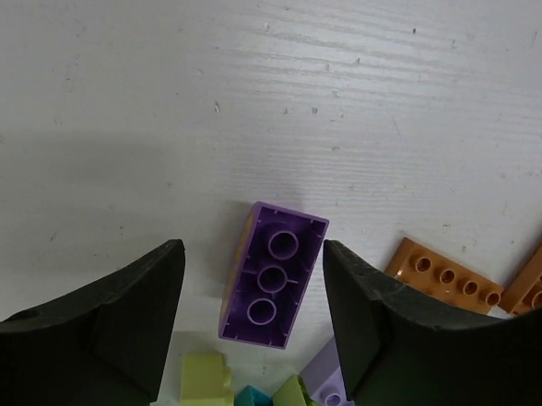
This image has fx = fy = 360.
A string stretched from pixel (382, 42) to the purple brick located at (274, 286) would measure 11.9cm.
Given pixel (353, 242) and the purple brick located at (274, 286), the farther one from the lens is pixel (353, 242).
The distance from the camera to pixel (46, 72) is 14.3cm.
